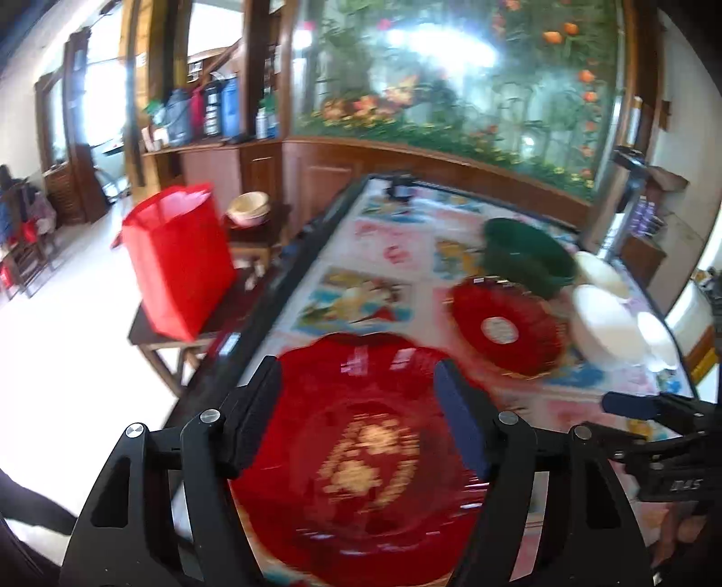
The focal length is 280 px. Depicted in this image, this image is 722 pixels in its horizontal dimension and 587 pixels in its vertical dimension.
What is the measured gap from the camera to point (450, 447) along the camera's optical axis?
19.7 centimetres

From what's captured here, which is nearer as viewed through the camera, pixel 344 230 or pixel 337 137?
pixel 344 230

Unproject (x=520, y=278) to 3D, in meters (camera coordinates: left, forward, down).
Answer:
(-0.221, 0.333, -0.023)

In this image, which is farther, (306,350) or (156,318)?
(156,318)

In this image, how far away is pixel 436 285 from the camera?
36.7 cm

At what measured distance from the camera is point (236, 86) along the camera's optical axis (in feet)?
3.508

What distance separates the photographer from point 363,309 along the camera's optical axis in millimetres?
321

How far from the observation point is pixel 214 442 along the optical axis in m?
0.064

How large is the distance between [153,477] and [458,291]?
0.330 meters

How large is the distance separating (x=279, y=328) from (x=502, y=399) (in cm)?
24.4

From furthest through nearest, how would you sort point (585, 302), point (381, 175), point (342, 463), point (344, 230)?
point (381, 175)
point (344, 230)
point (585, 302)
point (342, 463)

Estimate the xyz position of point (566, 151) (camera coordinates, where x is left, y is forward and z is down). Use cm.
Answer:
(-110.8, 101.3, -76.1)

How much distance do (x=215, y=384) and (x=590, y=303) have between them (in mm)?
501

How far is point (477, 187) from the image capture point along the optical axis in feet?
3.942

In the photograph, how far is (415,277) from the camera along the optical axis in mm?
377

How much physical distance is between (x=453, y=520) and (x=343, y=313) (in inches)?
9.39

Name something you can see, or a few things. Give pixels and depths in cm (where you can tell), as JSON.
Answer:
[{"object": "green basin", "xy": [528, 258]}, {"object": "low wooden side table", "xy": [150, 333], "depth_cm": 57.4}, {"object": "red bag", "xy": [176, 261], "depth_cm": 45.7}, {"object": "aquarium", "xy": [451, 68], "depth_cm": 92.5}, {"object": "smaller red plate", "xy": [505, 330], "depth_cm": 31.0}, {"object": "large red plate", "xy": [361, 451], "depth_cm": 19.4}]

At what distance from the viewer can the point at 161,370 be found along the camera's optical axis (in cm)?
66.1
